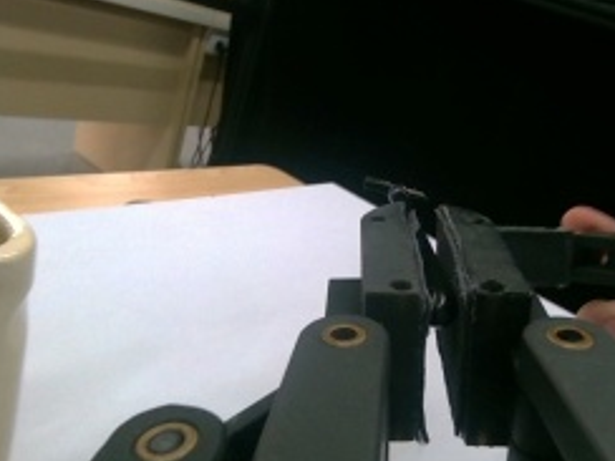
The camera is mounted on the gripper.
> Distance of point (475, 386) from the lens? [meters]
0.083
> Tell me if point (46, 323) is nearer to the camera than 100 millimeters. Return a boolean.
False
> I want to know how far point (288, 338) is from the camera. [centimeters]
35.7
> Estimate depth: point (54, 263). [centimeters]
36.0
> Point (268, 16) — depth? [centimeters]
148.2
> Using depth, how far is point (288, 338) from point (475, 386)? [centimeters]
28.0
